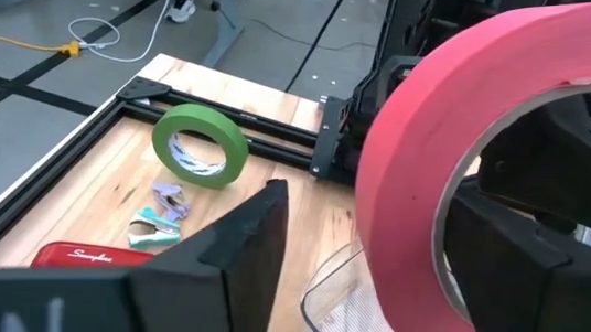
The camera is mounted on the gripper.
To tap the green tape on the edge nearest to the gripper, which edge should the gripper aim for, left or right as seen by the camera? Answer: right
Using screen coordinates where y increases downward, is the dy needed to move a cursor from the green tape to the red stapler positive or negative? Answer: positive
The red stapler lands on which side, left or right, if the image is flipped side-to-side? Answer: right
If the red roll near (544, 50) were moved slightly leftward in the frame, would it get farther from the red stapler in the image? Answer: no
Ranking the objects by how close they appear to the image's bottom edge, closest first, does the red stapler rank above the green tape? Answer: yes
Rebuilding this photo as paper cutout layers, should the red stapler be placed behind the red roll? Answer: yes
